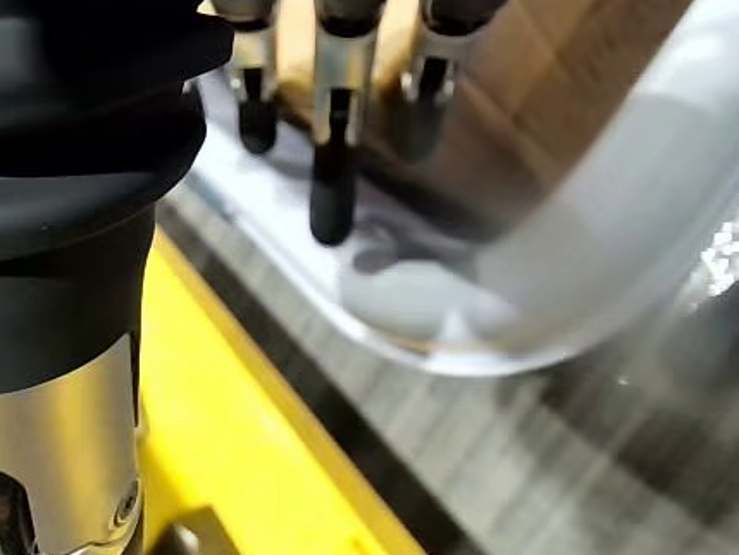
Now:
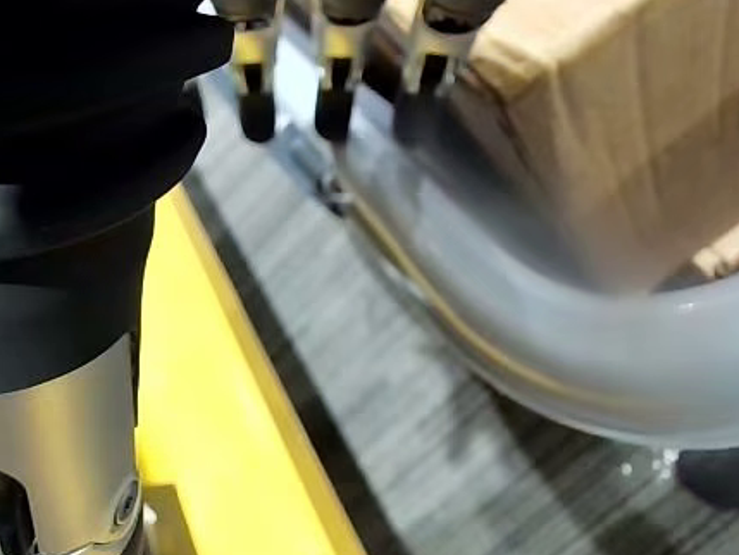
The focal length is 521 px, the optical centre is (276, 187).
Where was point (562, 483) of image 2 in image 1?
[569, 409]
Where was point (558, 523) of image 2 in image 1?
[574, 447]
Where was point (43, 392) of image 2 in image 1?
on the gripper
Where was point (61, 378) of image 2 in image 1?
on the gripper
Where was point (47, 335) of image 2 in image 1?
on the gripper
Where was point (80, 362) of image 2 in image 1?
on the gripper
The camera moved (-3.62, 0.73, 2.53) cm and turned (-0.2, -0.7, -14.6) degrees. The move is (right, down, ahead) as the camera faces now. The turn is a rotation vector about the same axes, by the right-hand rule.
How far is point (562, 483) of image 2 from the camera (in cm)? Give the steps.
Same point in image 1: (569, 409)
Lens distortion: small
Without the rotation = (569, 409) rotated by (0.2, 0.7, 14.6) degrees = (511, 476)
Shift in x = 511 - 562 = -51 px
Pixels from centre = 511 - 276 = 235 px
Depth = (focal length * move right - pixels from centre * move ahead) / shift = (521 * (-3.62) - 235 * 2.53) / (-51) = (-1886.02 - 594.55) / (-51) = -2480.57 / (-51) = 48.6 cm
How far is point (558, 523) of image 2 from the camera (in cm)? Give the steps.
Same point in image 1: (574, 447)
Lens distortion: small
Without the rotation = (574, 447) rotated by (0.2, 0.7, 14.6) degrees = (506, 514)
Shift in x = 506 - 558 = -52 px
Pixels from centre = 506 - 276 = 230 px
Depth = (focal length * move right - pixels from centre * move ahead) / shift = (521 * (-3.62) - 230 * 2.53) / (-52) = (-1886.02 - 581.9) / (-52) = -2467.92 / (-52) = 47.5 cm
